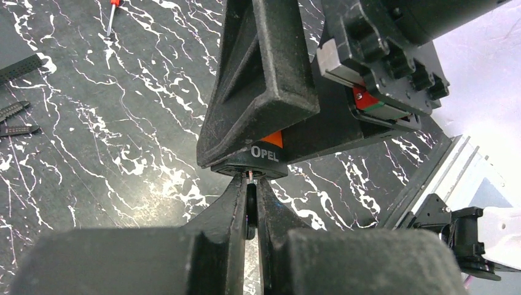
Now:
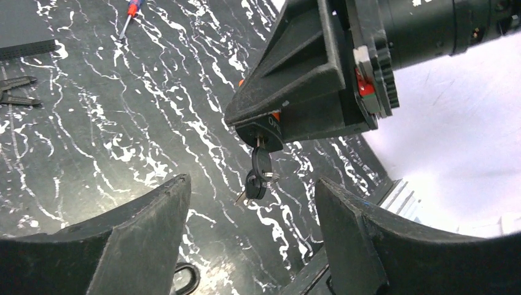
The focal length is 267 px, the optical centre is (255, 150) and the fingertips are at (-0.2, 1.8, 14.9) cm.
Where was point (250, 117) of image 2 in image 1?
[220, 158]
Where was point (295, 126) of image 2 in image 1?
[299, 143]
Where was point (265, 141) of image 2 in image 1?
[259, 173]
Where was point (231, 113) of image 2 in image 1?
[200, 154]
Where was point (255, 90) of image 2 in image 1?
[218, 121]
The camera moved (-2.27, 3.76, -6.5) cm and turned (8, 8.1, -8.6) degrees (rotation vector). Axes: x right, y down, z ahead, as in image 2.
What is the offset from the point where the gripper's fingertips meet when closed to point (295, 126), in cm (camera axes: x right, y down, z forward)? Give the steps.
Match in image 1: (299, 143)
Lens distortion: small
Corrected for the turn = (299, 143) rotated by (-8, -8.1, 8.6) degrees = (259, 184)
Disparity in y = 184 − 126 = 58 px
Pixels from centre = 184 − 150 = 34 px
Depth = (focal length × move down − pixels from centre × move ahead) / disparity = (267 × 3.76 − 34 × (-6.5)) / 58 = (1003.92 − (-221)) / 58 = 1224.92 / 58 = 21.1 cm
Right of the camera = (x − centre x) × depth / focal length = (295 − 255) × 21.1 / 267 = 3.2 cm
Down from the camera = (y − centre y) × depth / focal length = (126 − 150) × 21.1 / 267 = -1.9 cm
Offset = (right, down, depth) − fingertips = (3.2, -1.9, 21.1) − (-0.2, 1.8, 14.9) = (3.4, -3.7, 6.2) cm
Is that point where the fingertips would close? no
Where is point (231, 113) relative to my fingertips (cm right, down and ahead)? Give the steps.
Match in image 1: (200, 154)
Lens distortion: small
Corrected for the turn = (200, 154) rotated by (-8, -8.1, 8.6) degrees = (156, 181)
Disparity in x = 156 − 231 = -75 px
Pixels from centre = 156 − 255 = -99 px
Depth = (focal length × move right − pixels from centre × move ahead) / disparity = (267 × (-2.27) − (-99) × (-6.5)) / (-75) = (-606.09 − 643.5) / (-75) = -1249.59 / (-75) = 16.7 cm
Right of the camera = (x − centre x) × depth / focal length = (231 − 255) × 16.7 / 267 = -1.5 cm
Down from the camera = (y − centre y) × depth / focal length = (113 − 150) × 16.7 / 267 = -2.3 cm
Offset = (right, down, depth) − fingertips = (-1.5, -2.3, 16.7) − (-0.2, 1.8, 14.9) = (-1.3, -4.1, 1.8) cm
Is that point where the fingertips would close? no
